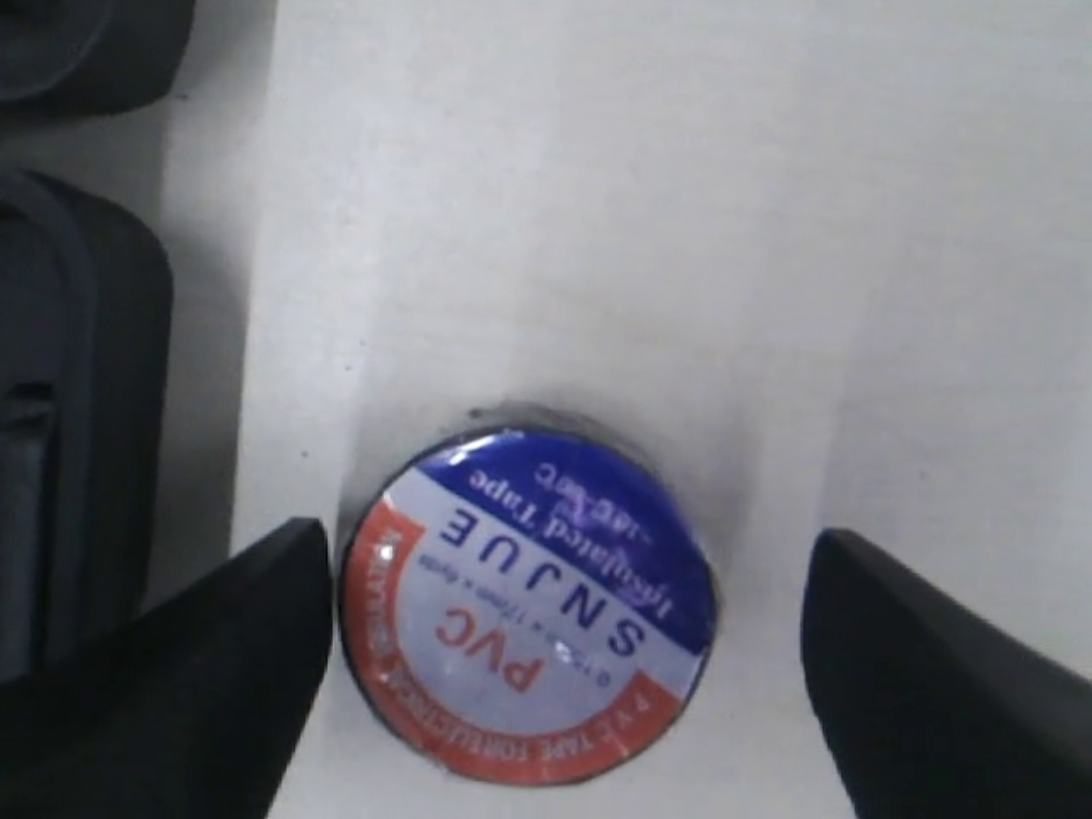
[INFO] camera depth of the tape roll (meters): 0.12
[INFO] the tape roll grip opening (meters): 0.05
